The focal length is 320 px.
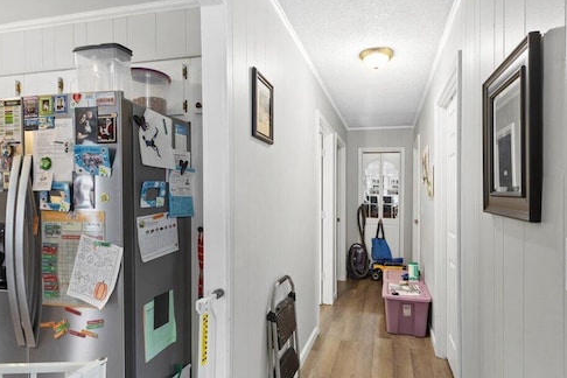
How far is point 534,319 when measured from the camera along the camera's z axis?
87 cm

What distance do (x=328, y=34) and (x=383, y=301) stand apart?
3263mm

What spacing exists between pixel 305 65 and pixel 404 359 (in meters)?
2.62

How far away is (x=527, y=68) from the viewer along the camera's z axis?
874 mm

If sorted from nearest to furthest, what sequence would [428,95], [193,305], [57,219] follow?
[57,219]
[193,305]
[428,95]

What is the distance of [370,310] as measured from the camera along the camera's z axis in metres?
3.76

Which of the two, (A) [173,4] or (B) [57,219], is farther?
(A) [173,4]

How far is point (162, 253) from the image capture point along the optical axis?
1846 mm

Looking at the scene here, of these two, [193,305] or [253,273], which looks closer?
[253,273]

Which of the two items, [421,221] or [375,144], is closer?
[421,221]

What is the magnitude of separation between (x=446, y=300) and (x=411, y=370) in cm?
62

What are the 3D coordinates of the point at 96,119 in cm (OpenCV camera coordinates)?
(-87, -33, 163)

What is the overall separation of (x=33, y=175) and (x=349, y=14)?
6.48 ft

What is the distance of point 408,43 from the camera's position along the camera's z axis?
243cm

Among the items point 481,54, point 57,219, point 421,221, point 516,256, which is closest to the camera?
point 516,256

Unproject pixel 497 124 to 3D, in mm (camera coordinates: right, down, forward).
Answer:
(805, -242, 1145)

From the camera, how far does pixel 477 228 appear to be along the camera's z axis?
1453 millimetres

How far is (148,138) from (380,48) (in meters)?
1.84

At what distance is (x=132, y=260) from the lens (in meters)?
1.62

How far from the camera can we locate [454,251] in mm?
2292

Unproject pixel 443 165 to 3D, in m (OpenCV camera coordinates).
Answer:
(1.31, -0.19, 2.51)

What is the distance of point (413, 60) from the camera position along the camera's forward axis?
8.93 ft

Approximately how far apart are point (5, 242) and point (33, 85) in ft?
4.58
